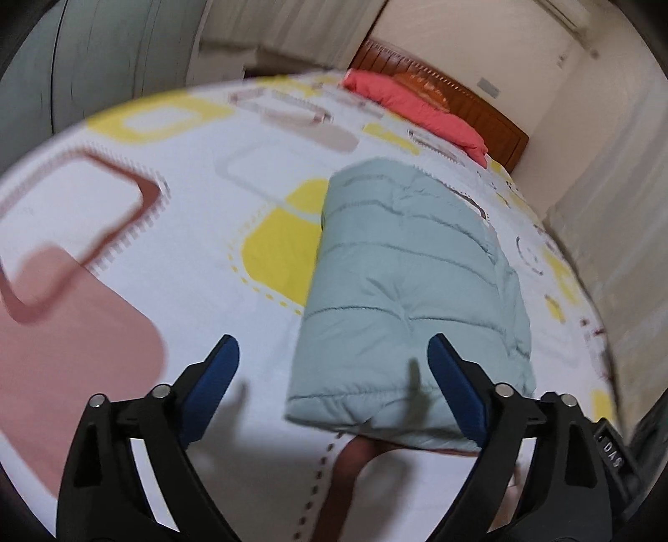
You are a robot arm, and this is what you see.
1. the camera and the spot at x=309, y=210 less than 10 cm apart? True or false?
false
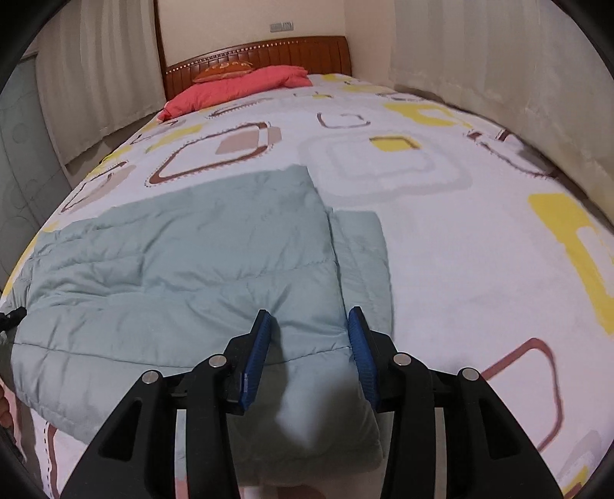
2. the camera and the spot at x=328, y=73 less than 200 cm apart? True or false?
true
